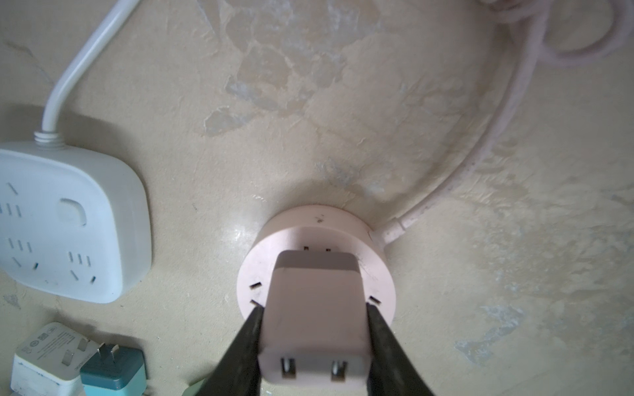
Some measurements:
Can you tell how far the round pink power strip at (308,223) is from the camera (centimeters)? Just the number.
12.8
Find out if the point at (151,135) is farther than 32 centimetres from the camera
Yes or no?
no
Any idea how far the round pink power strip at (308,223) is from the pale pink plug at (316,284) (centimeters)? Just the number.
4.0
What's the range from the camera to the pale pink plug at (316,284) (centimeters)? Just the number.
9.4
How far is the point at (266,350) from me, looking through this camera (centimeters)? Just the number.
7.5
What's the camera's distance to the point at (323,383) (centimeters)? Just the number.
8.0
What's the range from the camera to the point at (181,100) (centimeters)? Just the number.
13.7
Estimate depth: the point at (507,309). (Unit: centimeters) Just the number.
16.2
